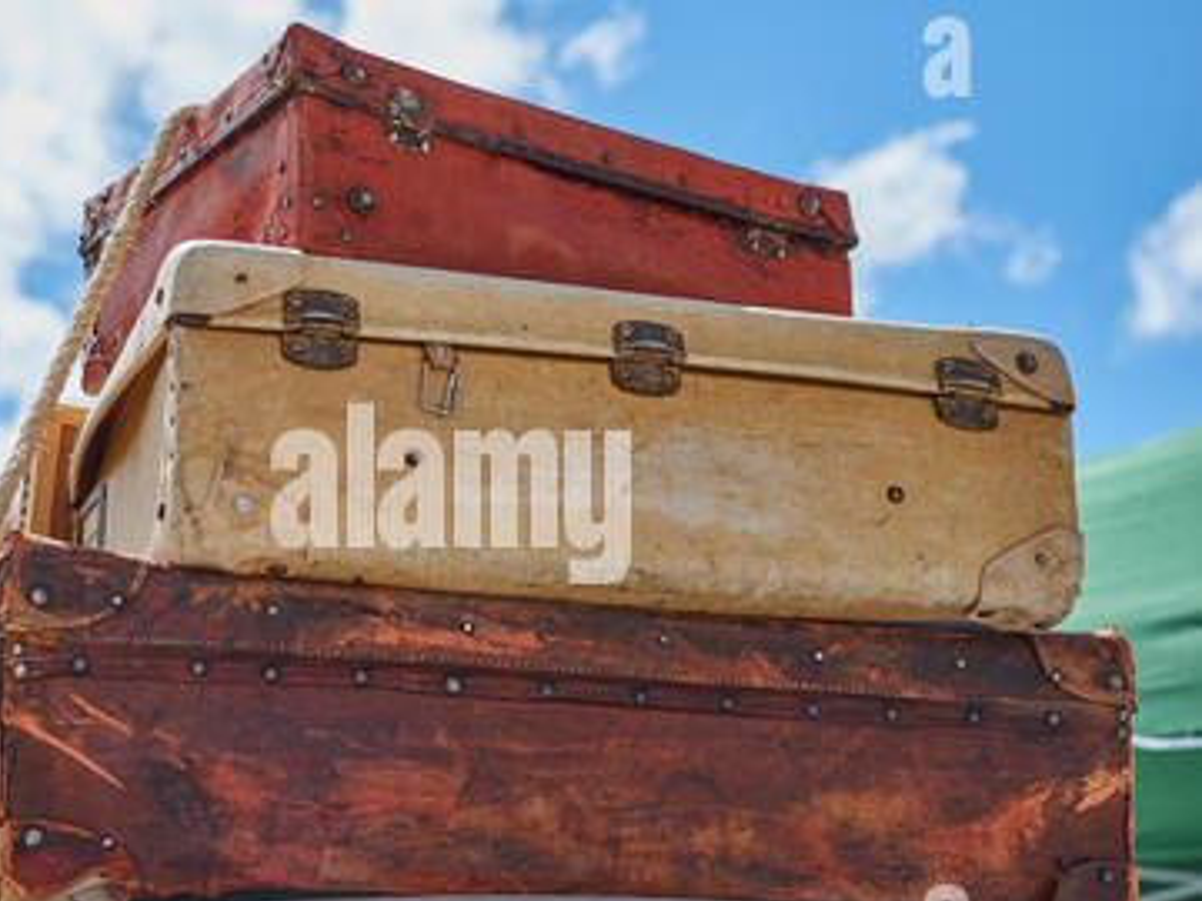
Roughly how long would you say the suitcase lid seen at (x=572, y=332) is in cm?
Answer: 55.6 cm
Let me know the length of the leather corner protector seen at (x=1030, y=582). Report lengths in cm.
Answer: 8.1 cm
The cream suitcase seen at (x=582, y=442): how long in cm?
Answer: 59.7 cm
I'd like to know the distance between the brown leather suitcase seen at (x=512, y=755) and the leather corner protector seen at (x=1030, y=582). Report lengths in cm.
Answer: 36.0 cm
The leather corner protector seen at (x=1030, y=582) width in cm?
Answer: 5.7 cm
